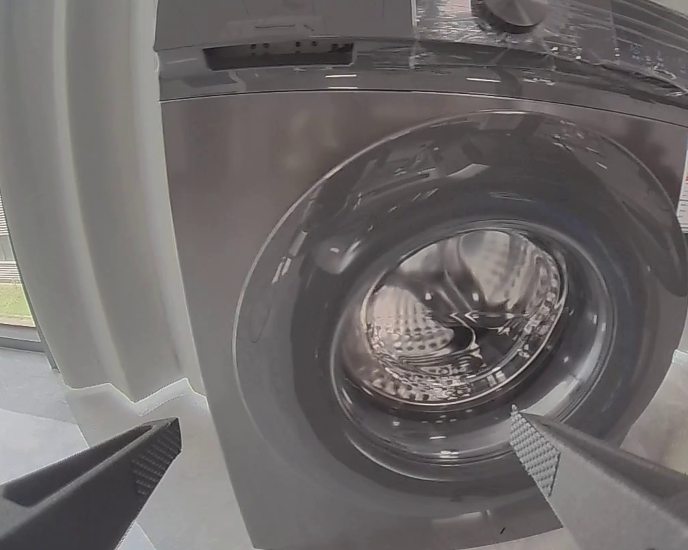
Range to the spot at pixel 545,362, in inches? ~16.6 in
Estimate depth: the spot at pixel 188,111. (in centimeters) ~26.0 cm
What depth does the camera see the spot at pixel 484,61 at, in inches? ~9.3 in
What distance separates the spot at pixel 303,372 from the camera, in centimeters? ~32.8 cm
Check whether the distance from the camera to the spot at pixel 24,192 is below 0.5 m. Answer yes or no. no
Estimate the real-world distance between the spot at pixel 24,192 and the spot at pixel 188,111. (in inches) ~29.3 in
